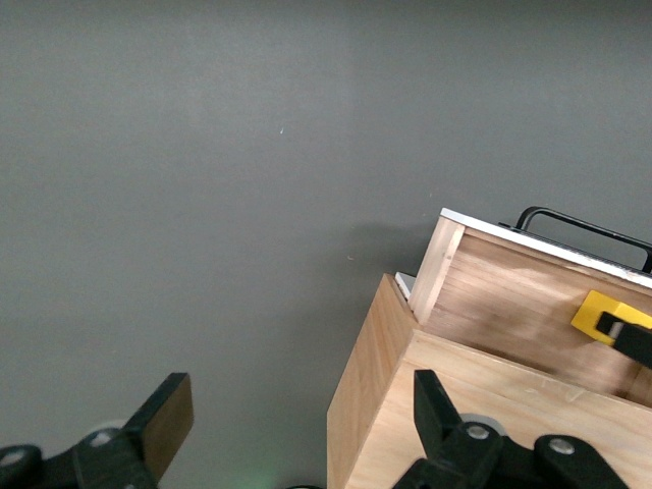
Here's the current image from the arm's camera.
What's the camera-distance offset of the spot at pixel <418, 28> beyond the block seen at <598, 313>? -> 78 mm
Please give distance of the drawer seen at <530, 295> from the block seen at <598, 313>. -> 70 mm
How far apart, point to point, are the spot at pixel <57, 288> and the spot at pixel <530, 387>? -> 647 mm
